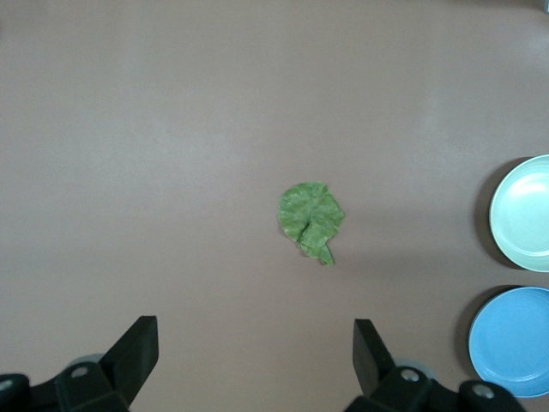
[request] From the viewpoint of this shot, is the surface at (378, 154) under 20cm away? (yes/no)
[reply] No
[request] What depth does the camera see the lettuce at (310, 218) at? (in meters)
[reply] 0.574m
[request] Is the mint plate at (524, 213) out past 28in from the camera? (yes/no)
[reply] No
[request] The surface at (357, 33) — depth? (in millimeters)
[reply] 560mm
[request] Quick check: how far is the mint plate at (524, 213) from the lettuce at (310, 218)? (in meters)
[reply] 0.368m
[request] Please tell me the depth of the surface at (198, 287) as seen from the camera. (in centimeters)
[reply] 59.2cm
